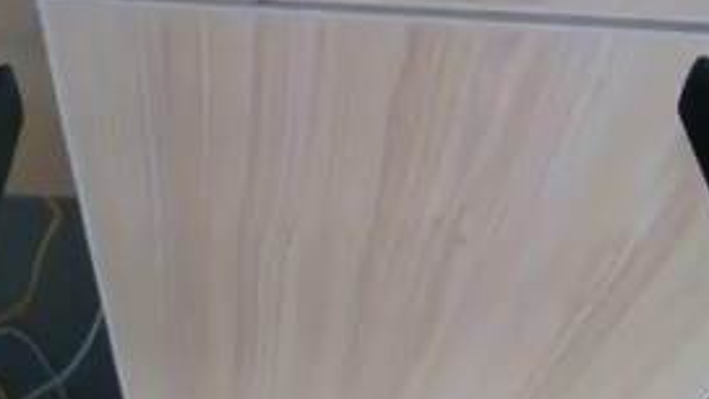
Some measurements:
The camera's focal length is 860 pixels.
Along the viewing direction, how far away is point (142, 262) (metres)? Leave out the unit.
0.579
Roughly how much farther back than point (572, 249) is point (22, 280) (metres)? Leave out the unit.
0.551
Point (175, 241) — depth (metres)? Leave out the unit.
0.557
Could you figure out which of point (225, 262) and point (634, 19) is farther away?
point (225, 262)
From where this photo was taken, how far away is point (1, 254) (metres)? Leave out the unit.
1.166
From point (572, 249), how far is point (1, 254) (metres)? Leave out the unit.
0.860
how far is point (634, 19) from point (175, 241) in real life
(Unit: metres) Leave out the unit.
0.312
